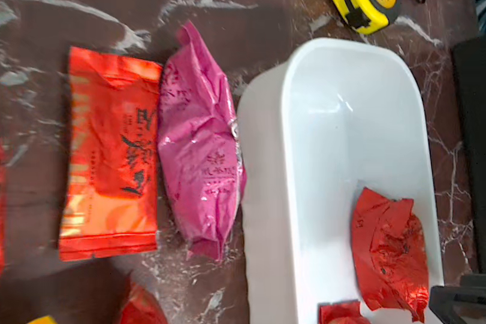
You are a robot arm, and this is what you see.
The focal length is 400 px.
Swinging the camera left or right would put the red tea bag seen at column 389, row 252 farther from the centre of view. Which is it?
left
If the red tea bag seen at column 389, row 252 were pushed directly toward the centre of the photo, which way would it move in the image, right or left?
left
